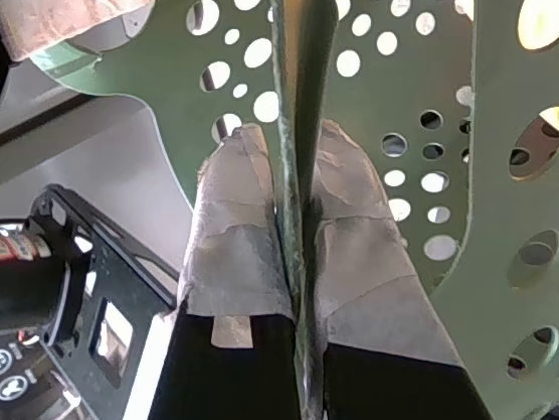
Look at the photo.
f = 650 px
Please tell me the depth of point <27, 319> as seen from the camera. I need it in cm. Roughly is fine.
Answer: 60 cm
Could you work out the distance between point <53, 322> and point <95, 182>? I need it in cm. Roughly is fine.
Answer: 54 cm
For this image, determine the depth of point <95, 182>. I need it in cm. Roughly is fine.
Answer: 112 cm
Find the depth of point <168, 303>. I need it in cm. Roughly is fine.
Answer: 56 cm
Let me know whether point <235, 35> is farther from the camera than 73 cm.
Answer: nope
